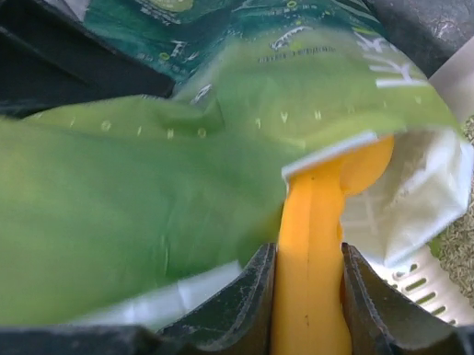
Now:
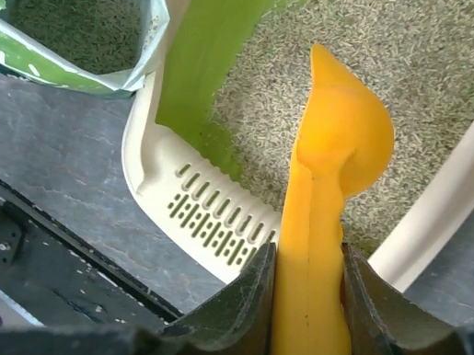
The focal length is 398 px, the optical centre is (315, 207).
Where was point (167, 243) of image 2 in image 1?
hidden
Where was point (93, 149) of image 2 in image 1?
hidden
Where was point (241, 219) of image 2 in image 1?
hidden
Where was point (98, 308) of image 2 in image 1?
hidden
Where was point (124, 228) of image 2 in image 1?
hidden
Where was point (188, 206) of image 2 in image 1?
hidden
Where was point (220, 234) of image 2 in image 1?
hidden
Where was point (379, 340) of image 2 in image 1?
on the gripper
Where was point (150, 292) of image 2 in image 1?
hidden
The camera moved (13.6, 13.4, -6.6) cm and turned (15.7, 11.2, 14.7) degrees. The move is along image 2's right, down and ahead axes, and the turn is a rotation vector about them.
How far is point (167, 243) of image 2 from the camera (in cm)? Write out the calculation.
Same point in image 1: hidden, so can't triangulate
Depth ≈ 45.8 cm
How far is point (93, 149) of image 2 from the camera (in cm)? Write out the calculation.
Same point in image 1: hidden, so can't triangulate
Depth ≈ 47.1 cm
